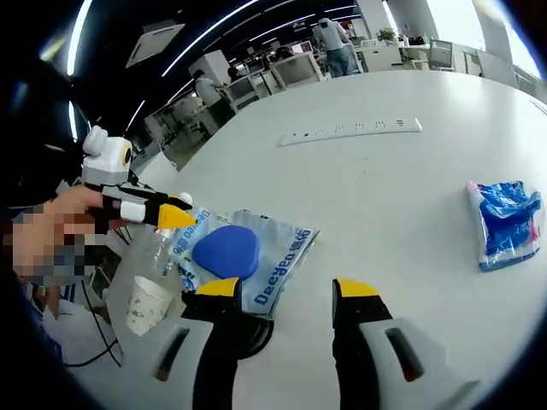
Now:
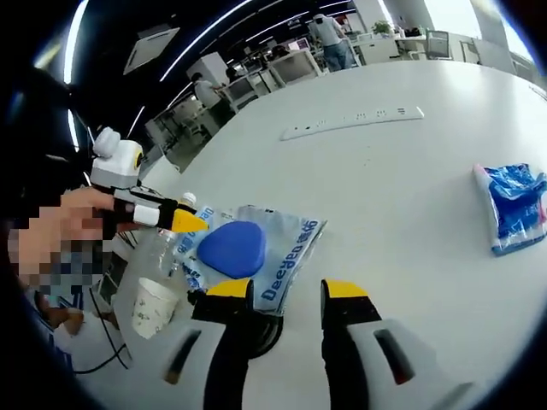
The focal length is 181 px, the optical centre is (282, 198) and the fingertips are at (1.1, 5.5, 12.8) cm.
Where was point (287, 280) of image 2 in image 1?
[278, 287]
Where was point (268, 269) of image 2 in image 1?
[261, 274]
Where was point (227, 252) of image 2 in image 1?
[222, 255]
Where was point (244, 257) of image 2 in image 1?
[238, 262]
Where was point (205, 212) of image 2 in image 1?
[201, 214]
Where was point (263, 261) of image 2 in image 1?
[257, 267]
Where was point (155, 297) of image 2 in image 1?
[151, 296]
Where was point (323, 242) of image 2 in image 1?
[315, 251]
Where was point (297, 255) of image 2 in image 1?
[290, 263]
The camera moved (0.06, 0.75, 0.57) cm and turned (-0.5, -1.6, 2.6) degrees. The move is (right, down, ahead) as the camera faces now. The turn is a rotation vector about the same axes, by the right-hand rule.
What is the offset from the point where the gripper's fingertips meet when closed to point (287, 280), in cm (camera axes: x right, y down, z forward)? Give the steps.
In image 1: (278, 287)
Lens distortion: small
Corrected for the turn = (278, 287) rotated by (0.5, 1.6, -2.6) degrees = (287, 285)
Disparity in y = 285 - 280 = 5 px, too small to triangulate
Depth by eye ≈ 12.4 cm
Right of the camera ≈ 0.3 cm
Down from the camera ≈ 6.1 cm
Offset = (right, down, depth) - fingertips = (0.3, 6.1, 12.4) - (1.1, 5.5, 12.8) = (-0.8, 0.6, -0.4) cm
Between the fingers? yes
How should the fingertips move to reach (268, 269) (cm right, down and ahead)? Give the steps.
In image 1: (261, 274)
Lens distortion: small
Corrected for the turn = (261, 274) rotated by (0.5, 1.6, -2.6) degrees = (270, 273)
Disparity in y = 273 - 269 = 4 px, too small to triangulate
Depth by eye ≈ 15.2 cm
Right of the camera ≈ -1.2 cm
Down from the camera ≈ 6.3 cm
Offset = (right, down, depth) - fingertips = (-1.2, 6.3, 15.2) - (1.1, 5.5, 12.8) = (-2.3, 0.8, 2.4) cm
Between the fingers? no
